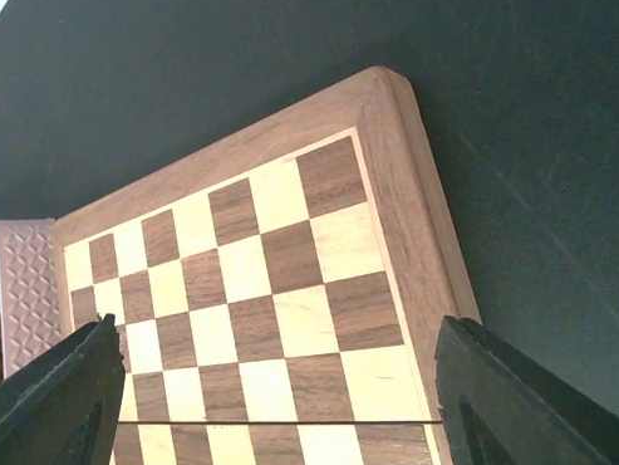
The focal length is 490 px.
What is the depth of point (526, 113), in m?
0.19
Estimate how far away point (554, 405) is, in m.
0.06
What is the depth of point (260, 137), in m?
0.25
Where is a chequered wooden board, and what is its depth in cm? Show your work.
Location: (249, 292)
Opposite edges: (204, 192), (266, 421)
Size in the image = sqrt((266 - 204)^2 + (421 - 192)^2) = 237 px
Physical size: about 11.9 cm
Distance = focal length * physical size / size in the image = 490 * 11.9 / 237 = 24.6 cm
